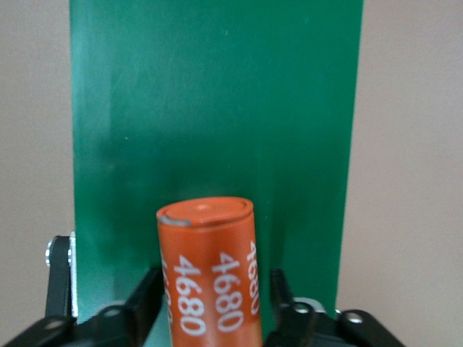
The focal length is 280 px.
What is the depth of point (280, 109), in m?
0.146
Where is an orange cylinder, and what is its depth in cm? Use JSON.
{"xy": [211, 275], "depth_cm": 11.2}
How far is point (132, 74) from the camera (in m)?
0.133
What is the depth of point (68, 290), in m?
0.174
